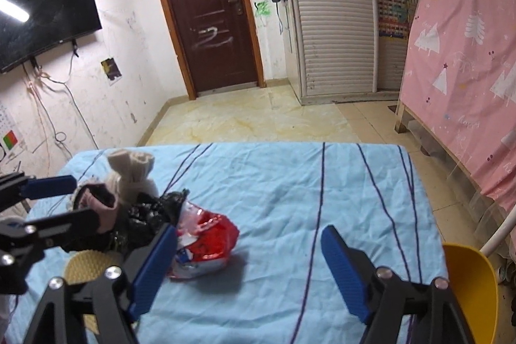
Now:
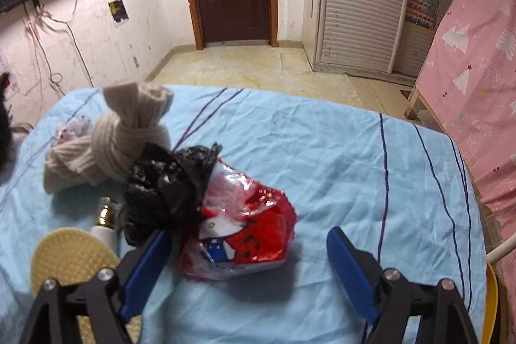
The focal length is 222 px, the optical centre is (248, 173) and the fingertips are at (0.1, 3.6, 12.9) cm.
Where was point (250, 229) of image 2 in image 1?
[202, 239]
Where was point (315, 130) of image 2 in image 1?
[263, 168]
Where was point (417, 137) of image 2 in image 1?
[358, 154]
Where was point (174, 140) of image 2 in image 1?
[161, 189]
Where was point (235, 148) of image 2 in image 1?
[203, 191]
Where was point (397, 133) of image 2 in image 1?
[338, 156]
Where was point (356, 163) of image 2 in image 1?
[294, 188]
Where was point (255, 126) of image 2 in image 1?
[218, 173]
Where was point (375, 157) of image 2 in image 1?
[312, 181]
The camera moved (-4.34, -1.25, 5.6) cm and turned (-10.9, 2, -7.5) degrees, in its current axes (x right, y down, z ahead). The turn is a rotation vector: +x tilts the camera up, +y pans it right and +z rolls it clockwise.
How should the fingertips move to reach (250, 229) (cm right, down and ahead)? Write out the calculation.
In image 1: (202, 239)
Lens distortion: small
Corrected for the turn = (202, 239) rotated by (10.9, -2, 7.5) degrees = (190, 189)
Shift in x = 190 − 250 = -60 px
Pixels from centre = 190 − 248 = -58 px
Depth = (focal length × move right − pixels from centre × move ahead) ÷ shift = (222 × (-4.34) − (-58) × 5.6) ÷ (-60) = (-963.48 − (-324.8)) ÷ (-60) = -638.68 ÷ (-60) = 10.6 cm
Right of the camera = (x − centre x) × depth ÷ focal length = (250 − 248) × 10.6 ÷ 222 = 0.1 cm
Down from the camera = (y − centre y) × depth ÷ focal length = (229 − 173) × 10.6 ÷ 222 = 2.7 cm
Offset = (right, down, depth) − fingertips = (0.1, 2.7, 10.6) − (0.1, 3.6, 12.9) = (0.0, -0.9, -2.3) cm
Between the fingers? maybe
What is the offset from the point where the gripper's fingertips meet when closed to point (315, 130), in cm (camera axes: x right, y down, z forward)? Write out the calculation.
In image 1: (263, 168)
Lens distortion: small
Corrected for the turn = (263, 168) rotated by (10.9, -2, 7.5) degrees = (259, 127)
Shift in x = 259 − 315 = -56 px
Pixels from centre = 259 − 248 = 11 px
Depth = (focal length × move right − pixels from centre × move ahead) ÷ shift = (222 × (-4.34) − 11 × 5.6) ÷ (-56) = (-963.48 − 61.6) ÷ (-56) = -1025.08 ÷ (-56) = 18.3 cm
Right of the camera ≈ 5.8 cm
Down from the camera ≈ -3.7 cm
Offset = (right, down, depth) − fingertips = (5.8, -3.7, 18.3) − (0.1, 3.6, 12.9) = (5.7, -7.3, 5.4) cm
Between the fingers? no
